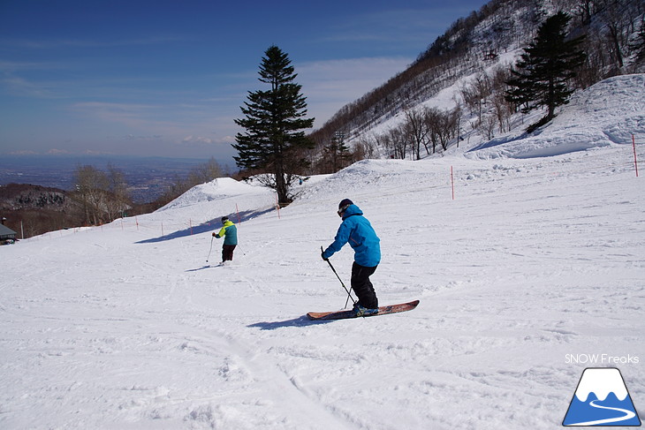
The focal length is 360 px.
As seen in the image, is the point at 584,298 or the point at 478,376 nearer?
the point at 478,376

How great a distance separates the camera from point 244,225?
23.4 m

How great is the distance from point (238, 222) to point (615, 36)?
6780cm

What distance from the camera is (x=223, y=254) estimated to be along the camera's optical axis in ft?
40.6

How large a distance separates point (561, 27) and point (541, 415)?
136ft

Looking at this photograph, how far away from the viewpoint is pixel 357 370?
414 centimetres

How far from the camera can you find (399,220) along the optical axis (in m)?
15.3

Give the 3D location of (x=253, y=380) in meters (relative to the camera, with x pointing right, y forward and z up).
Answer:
(-0.84, 4.28, -1.99)

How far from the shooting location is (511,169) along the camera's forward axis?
21094 millimetres

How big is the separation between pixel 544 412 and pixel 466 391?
654mm

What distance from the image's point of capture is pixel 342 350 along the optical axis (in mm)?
4762

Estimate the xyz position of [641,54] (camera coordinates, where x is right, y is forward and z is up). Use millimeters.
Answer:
(48249, 53656, 24292)

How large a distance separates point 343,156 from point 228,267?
4723cm

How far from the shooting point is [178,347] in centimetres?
571

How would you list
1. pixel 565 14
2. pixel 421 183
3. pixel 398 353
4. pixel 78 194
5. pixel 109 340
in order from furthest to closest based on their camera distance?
1. pixel 78 194
2. pixel 565 14
3. pixel 421 183
4. pixel 109 340
5. pixel 398 353

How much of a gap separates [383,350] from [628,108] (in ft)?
112

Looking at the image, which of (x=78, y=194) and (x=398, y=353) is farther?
(x=78, y=194)

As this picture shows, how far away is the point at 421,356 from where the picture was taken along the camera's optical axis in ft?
13.9

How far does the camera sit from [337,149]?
5803 centimetres

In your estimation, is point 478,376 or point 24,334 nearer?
point 478,376

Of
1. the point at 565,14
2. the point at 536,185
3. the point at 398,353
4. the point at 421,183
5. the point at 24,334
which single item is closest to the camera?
the point at 398,353

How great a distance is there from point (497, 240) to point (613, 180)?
27.1ft

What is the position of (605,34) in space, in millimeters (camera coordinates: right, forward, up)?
(63680, 79875, 40533)
